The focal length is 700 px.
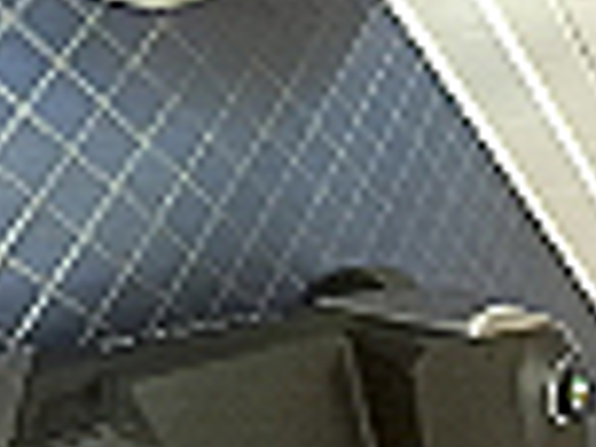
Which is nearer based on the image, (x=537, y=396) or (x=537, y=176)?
(x=537, y=396)

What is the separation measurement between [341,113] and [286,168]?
0.113 meters

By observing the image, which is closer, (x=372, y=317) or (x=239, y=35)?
(x=372, y=317)

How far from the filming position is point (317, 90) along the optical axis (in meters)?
0.803

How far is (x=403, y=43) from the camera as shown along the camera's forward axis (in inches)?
36.09

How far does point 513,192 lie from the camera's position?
1097mm

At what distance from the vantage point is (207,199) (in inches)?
27.23

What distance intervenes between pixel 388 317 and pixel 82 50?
345 millimetres

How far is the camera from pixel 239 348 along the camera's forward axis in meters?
0.447

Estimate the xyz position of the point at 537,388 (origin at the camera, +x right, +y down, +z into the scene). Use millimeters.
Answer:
(186, 129, 558)

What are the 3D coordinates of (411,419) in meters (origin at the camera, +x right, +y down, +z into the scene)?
(0.074, 0.129, 0.465)

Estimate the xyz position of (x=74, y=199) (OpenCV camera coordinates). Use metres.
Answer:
(-0.192, -0.020, 0.595)

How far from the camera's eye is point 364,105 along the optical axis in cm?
86.0

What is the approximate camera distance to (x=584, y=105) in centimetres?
92.5

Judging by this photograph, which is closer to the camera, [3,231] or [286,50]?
[3,231]

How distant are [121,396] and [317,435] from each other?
0.149 metres

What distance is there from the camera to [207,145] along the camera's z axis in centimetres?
69.4

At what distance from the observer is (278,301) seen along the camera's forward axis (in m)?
0.755

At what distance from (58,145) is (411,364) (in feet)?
1.118

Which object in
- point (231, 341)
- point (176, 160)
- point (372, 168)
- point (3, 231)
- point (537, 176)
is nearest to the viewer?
point (231, 341)

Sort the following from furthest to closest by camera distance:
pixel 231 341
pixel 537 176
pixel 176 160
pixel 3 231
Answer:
1. pixel 537 176
2. pixel 176 160
3. pixel 3 231
4. pixel 231 341

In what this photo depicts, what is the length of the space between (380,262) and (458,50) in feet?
0.994

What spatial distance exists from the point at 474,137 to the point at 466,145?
0.077ft
